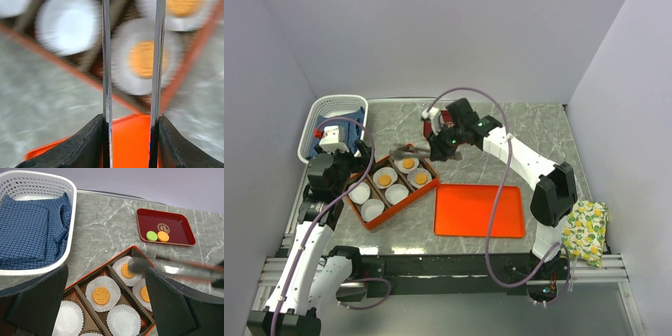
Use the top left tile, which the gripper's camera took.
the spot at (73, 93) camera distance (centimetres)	36
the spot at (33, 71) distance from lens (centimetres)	38
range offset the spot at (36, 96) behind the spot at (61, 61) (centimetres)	7
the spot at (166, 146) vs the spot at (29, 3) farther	spot at (29, 3)
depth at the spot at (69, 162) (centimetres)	8
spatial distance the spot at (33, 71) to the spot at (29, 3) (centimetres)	10
